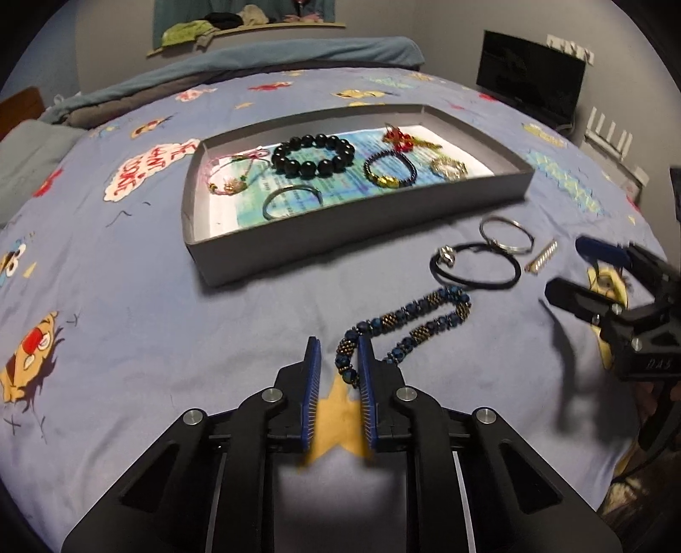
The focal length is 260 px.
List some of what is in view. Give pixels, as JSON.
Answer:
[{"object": "dark television screen", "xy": [530, 79]}]

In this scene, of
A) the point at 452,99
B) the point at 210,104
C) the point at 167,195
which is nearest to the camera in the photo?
the point at 167,195

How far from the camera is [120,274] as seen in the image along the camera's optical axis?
14.7 cm

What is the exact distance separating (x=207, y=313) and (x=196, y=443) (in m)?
0.09

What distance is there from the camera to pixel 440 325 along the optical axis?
0.12m

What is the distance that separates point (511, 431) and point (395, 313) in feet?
0.27

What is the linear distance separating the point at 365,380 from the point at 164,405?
0.321 feet

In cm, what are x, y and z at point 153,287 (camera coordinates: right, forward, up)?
(-12.4, 14.1, -0.4)

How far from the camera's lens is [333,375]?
11.2 cm

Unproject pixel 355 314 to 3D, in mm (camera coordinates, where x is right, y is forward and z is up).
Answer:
(7, 132, -17)

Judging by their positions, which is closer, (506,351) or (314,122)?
(506,351)

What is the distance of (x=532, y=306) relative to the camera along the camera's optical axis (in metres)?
0.13

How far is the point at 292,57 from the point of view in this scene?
2.517ft

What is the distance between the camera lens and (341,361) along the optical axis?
0.379 feet

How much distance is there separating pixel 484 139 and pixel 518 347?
0.771 feet

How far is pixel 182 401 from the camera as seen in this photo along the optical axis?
0.322ft

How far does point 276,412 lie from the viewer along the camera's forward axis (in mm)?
72

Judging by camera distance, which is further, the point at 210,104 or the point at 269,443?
the point at 210,104
